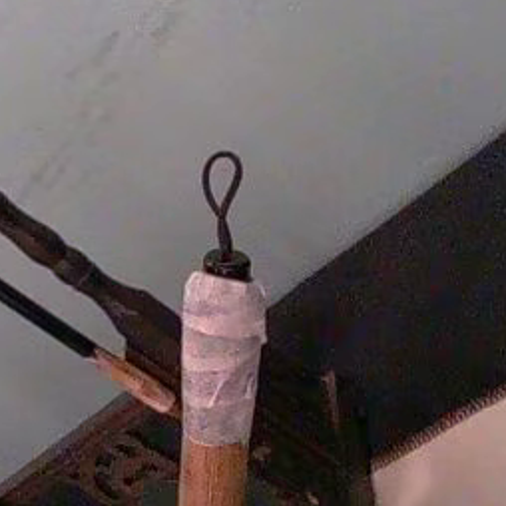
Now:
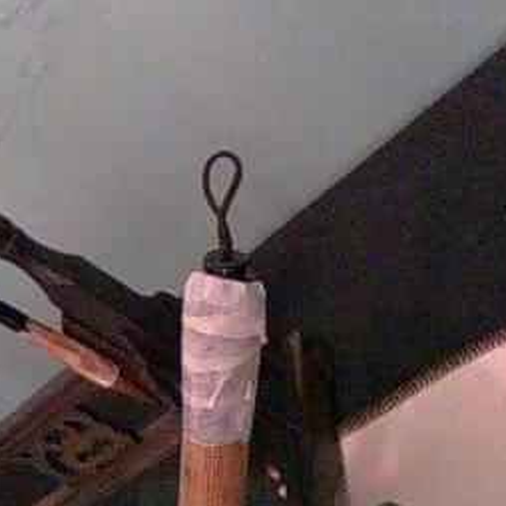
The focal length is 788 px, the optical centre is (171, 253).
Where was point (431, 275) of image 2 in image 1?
[458, 321]
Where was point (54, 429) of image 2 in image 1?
[105, 452]
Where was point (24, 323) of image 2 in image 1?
[92, 350]
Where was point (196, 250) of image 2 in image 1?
hidden
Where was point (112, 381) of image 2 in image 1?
[168, 407]
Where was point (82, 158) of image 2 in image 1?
[129, 202]
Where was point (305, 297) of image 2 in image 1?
[337, 339]
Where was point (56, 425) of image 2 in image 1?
[108, 448]
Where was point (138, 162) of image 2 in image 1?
[181, 207]
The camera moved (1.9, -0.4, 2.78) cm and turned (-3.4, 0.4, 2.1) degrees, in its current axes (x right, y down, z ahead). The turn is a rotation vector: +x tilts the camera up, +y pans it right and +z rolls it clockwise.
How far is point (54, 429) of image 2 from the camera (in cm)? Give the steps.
Match in image 1: (105, 452)
Lens distortion: small
With the camera's turn undone = (105, 452) rotated by (3.4, -0.4, -2.1) degrees = (107, 405)
Disparity in x = 107 - 54 = 53 px
Pixels from centre = 107 - 171 = -64 px
Depth = (focal length · move right - pixels from centre · move ahead) / disparity = (788 · 1.9 - (-64) · 2.78) / 53 = (1497.2 - (-177.92)) / 53 = 1675.12 / 53 = 31.6 cm
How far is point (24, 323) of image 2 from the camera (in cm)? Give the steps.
Match in image 1: (92, 350)
Lens distortion: small
With the camera's turn undone = (92, 350) rotated by (3.4, -0.4, -2.1) degrees = (90, 306)
Disparity in x = 90 - 24 = 66 px
Pixels from centre = 90 - 171 = -81 px
Depth = (focal length · move right - pixels from centre · move ahead) / disparity = (788 · 1.9 - (-81) · 2.78) / 66 = (1497.2 - (-225.18)) / 66 = 1722.38 / 66 = 26.1 cm
